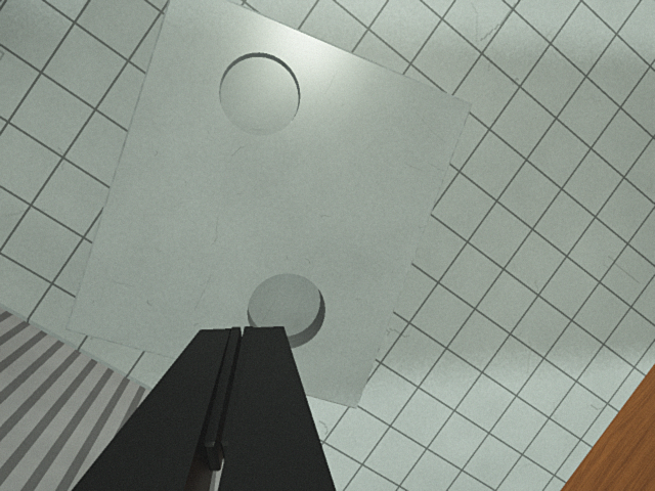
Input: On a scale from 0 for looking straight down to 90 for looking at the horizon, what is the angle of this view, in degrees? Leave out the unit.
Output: 13
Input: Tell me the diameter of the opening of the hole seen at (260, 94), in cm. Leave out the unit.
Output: 1.8
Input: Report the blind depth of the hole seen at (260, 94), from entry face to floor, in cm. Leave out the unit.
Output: 0.5
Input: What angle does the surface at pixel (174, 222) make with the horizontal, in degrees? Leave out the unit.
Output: 0
